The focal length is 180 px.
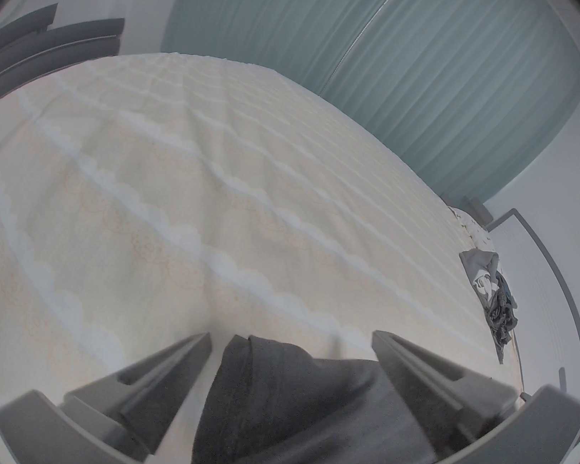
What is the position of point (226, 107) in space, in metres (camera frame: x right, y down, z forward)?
(-0.100, -0.201, 0.259)

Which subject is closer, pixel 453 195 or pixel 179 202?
pixel 179 202

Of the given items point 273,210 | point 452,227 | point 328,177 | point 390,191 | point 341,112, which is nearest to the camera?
point 273,210

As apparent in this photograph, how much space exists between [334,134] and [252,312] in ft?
1.683

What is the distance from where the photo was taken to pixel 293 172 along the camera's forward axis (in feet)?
0.745

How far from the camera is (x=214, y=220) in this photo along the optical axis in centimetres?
13.0

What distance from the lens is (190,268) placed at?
3.99 inches

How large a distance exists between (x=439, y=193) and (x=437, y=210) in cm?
104.9

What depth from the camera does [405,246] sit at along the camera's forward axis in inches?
10.76

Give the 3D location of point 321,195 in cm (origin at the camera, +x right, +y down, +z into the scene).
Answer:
(3.9, -4.5, 22.7)

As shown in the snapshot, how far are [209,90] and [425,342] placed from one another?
0.517m

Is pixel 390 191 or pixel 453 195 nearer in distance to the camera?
pixel 390 191

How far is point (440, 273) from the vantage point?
307mm

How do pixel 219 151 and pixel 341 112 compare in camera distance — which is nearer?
pixel 219 151

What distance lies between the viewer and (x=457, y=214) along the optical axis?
3.537ft

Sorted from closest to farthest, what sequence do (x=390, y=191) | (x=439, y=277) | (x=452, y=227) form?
(x=439, y=277) → (x=390, y=191) → (x=452, y=227)

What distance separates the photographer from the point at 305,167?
0.827 ft

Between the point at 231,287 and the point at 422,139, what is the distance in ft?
5.677

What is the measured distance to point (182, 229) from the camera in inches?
4.44

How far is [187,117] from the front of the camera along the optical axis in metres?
0.190

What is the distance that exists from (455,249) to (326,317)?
2.203 feet

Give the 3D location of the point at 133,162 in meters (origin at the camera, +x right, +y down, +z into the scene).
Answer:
(-0.129, -0.060, 0.122)

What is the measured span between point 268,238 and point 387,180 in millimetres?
442
